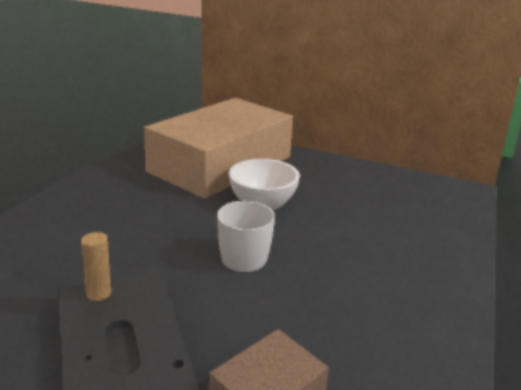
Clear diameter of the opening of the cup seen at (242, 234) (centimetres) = 6
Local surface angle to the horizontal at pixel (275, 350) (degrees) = 0
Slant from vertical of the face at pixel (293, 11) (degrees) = 0
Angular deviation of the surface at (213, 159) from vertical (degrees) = 0
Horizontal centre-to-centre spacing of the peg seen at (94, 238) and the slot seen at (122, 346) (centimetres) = 8
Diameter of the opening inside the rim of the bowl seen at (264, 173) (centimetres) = 9
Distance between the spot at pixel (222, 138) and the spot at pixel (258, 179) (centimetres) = 8
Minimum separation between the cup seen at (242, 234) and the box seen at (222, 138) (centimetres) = 12
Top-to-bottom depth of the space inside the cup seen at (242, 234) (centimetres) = 5
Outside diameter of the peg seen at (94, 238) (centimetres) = 2
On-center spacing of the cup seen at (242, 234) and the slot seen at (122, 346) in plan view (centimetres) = 19
